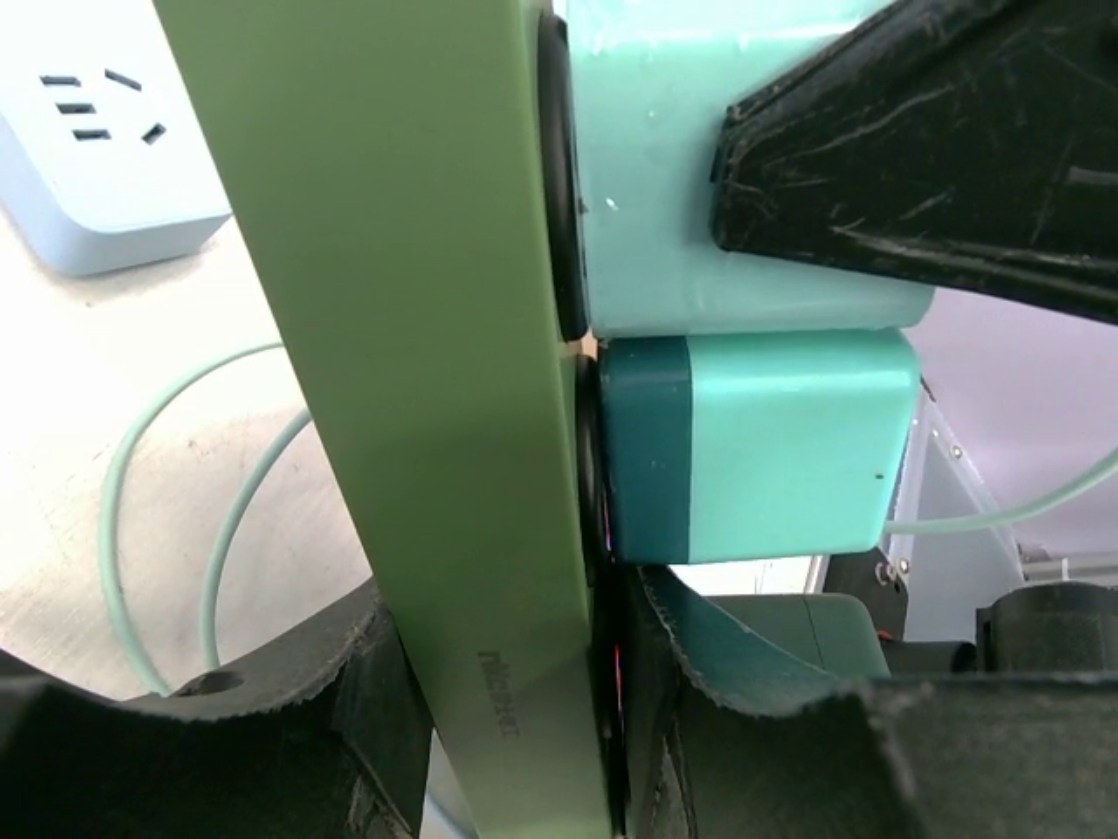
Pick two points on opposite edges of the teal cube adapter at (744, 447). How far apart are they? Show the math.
Physical size ≈ 4.2 cm
Opposite edges: (604, 454), (904, 440)
Size in the image = √((904 − 604)² + (454 − 440)²) = 300 px
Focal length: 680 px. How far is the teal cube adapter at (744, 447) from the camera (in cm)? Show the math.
Distance from the camera = focal length × physical size ÷ size in the image = 680 × 4.2 ÷ 300 = 9.5 cm
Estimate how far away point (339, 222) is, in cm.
6.5
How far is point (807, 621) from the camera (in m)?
0.158
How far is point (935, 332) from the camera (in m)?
0.510
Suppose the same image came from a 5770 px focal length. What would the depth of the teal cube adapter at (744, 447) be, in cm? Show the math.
Distance from the camera = focal length × physical size ÷ size in the image = 5770 × 4.2 ÷ 300 = 80.8 cm
